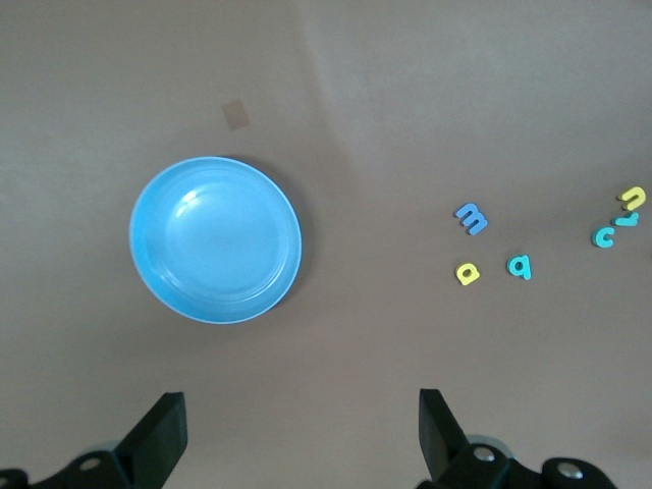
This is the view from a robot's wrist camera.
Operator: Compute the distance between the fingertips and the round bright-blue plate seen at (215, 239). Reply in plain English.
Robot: About 34.1cm.
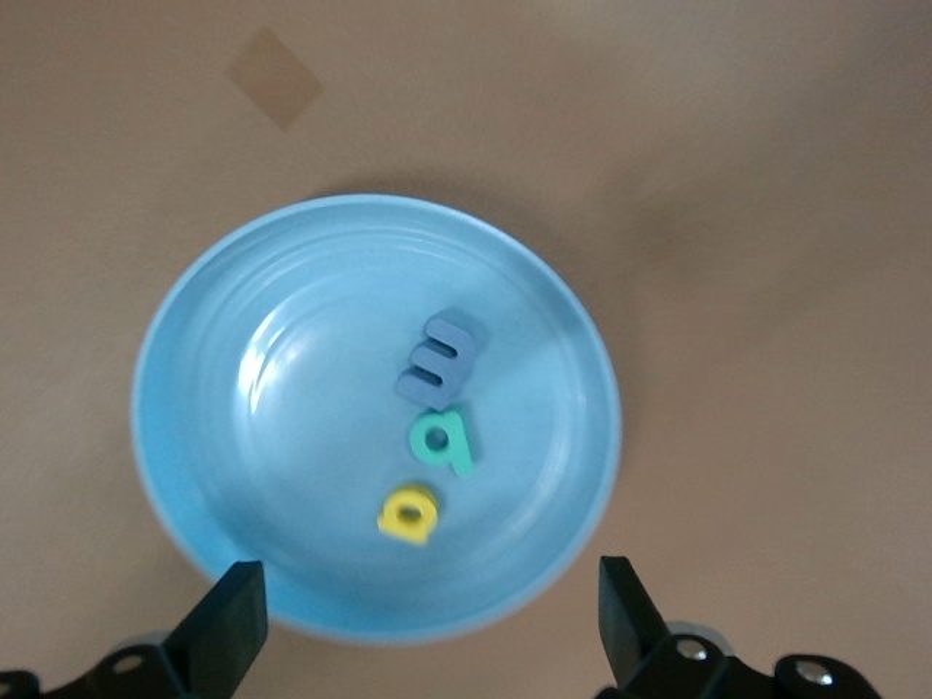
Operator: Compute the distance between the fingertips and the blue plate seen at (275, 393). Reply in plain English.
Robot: About 11.9cm.
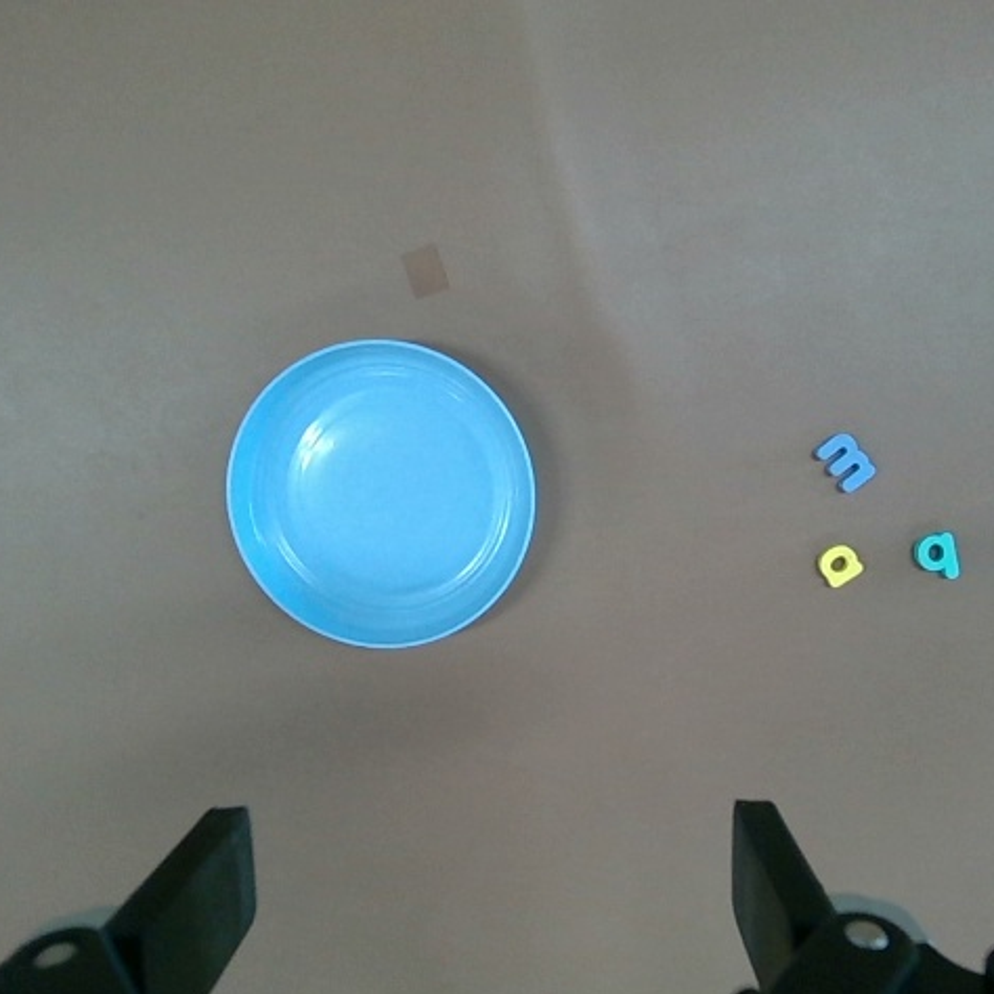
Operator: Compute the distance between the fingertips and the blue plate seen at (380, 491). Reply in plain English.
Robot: About 39.3cm.
